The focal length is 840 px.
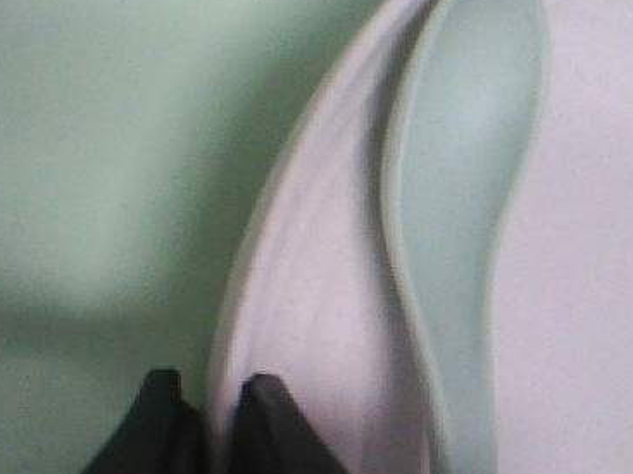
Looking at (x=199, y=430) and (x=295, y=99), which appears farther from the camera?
(x=295, y=99)

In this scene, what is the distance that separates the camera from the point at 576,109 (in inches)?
7.84

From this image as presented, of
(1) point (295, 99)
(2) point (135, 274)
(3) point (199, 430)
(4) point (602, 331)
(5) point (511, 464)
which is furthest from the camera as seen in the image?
(4) point (602, 331)

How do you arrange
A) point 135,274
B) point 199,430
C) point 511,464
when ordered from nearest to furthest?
point 199,430 → point 135,274 → point 511,464

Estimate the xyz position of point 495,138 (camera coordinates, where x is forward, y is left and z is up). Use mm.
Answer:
(170, -34, 19)

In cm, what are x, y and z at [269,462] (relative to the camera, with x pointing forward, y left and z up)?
(9.7, 0.5, -2.6)

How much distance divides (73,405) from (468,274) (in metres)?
0.080

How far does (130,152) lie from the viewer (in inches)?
5.39

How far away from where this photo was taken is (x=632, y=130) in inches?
8.28

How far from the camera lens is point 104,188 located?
0.438ft

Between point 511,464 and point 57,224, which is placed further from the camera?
point 511,464

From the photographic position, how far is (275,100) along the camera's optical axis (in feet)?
0.509

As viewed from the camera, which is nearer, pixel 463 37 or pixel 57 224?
pixel 57 224

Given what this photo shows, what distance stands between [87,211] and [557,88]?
113 mm

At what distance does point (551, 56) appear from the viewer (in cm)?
19.0

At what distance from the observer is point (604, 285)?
0.201 meters

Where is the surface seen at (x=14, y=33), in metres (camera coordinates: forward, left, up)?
(0.126, 0.046, 0.031)

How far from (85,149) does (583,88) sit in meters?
0.120

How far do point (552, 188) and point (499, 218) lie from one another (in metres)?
0.024

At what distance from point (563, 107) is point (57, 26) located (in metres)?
0.116

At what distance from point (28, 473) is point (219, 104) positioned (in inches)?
2.71

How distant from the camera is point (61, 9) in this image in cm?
13.1

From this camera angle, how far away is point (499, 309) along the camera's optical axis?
180 mm
